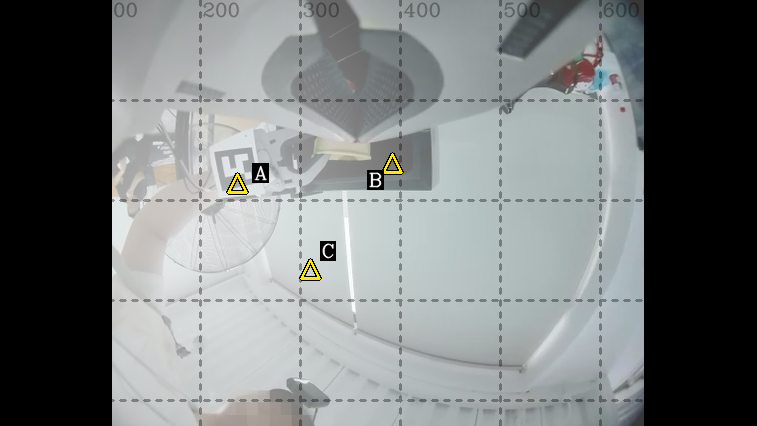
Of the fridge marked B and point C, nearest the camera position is the fridge marked B.
